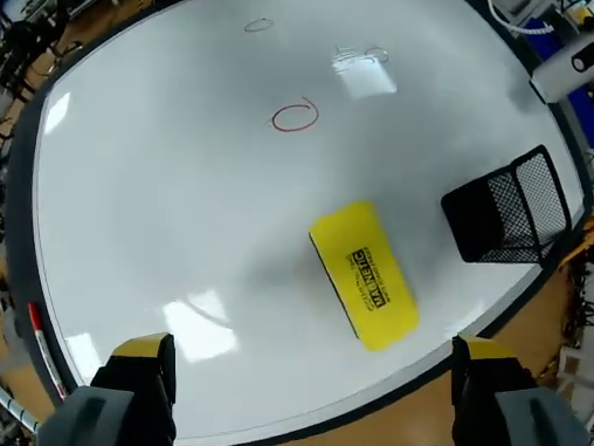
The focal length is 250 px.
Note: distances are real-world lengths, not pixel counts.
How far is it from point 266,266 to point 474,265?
0.669 ft

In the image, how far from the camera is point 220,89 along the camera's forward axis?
21.7 centimetres

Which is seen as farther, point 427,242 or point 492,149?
point 492,149

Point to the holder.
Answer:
(513,221)

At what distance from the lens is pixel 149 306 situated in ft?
0.60

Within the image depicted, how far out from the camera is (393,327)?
16.3 centimetres

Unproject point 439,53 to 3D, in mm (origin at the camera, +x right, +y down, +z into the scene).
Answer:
(193, -242, 242)

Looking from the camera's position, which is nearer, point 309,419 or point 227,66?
point 309,419

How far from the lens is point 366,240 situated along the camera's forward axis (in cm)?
17.4

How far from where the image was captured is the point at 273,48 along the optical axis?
0.746 ft

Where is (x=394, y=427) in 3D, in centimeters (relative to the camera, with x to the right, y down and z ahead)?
(10.4, 22.6, 18.6)

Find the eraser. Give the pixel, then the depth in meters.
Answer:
[364,273], 0.169 meters

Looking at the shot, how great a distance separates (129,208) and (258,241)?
0.437 feet

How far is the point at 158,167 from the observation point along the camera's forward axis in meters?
0.20

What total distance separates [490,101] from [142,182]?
43.8 centimetres

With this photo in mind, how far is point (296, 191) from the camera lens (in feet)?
0.67

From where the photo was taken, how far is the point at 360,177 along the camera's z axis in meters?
0.21

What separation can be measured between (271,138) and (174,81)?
0.14 metres

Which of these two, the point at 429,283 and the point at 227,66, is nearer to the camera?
the point at 429,283
